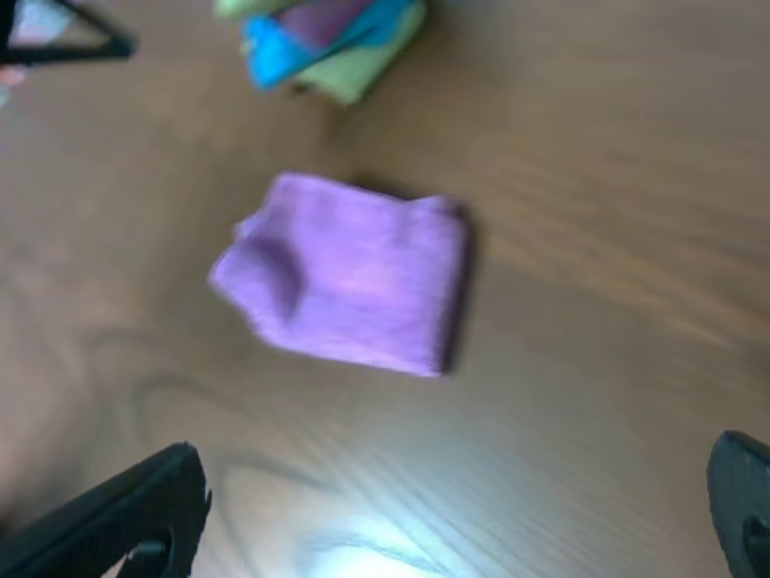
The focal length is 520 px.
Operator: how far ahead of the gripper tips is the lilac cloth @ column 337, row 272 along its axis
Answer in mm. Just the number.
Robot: 237
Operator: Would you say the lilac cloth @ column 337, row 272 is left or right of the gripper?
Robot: left
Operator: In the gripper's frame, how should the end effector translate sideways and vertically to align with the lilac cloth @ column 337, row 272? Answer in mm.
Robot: 70 left; 59 down
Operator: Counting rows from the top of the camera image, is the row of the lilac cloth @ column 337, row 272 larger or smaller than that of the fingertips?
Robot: smaller
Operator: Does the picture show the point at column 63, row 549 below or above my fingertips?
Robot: below
